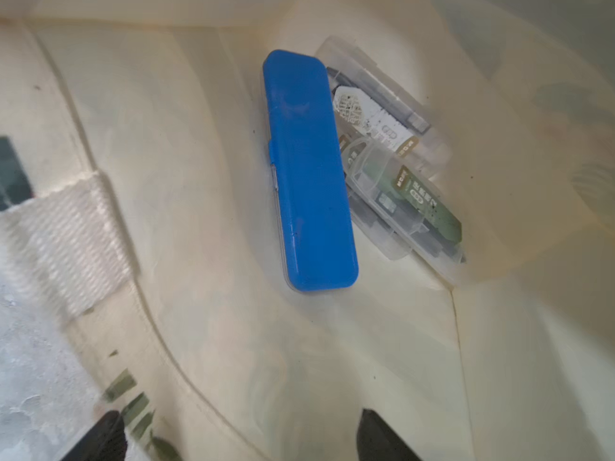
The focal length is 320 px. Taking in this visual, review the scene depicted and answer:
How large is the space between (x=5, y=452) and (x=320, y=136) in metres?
0.246

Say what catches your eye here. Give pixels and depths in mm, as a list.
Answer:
- solid blue case (308,169): 217 mm

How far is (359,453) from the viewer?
0.317 feet

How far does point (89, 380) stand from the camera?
14.8cm

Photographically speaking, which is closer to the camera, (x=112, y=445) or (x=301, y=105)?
(x=112, y=445)

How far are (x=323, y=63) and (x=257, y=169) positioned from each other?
9.0cm

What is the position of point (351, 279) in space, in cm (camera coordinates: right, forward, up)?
(2.6, 21.7, -3.0)

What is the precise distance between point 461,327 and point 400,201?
0.105 metres

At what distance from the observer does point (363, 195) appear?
0.861 feet

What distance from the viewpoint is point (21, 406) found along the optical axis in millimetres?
134

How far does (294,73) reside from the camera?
0.226 meters

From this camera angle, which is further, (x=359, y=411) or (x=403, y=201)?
(x=403, y=201)

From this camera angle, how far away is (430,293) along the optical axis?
29.4 centimetres

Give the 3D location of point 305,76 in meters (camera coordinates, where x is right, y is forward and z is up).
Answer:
(-0.004, 0.230, 0.100)

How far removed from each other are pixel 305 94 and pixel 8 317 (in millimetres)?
223

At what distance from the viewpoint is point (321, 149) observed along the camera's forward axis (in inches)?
8.88

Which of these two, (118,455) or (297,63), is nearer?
(118,455)

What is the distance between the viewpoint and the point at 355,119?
269 mm
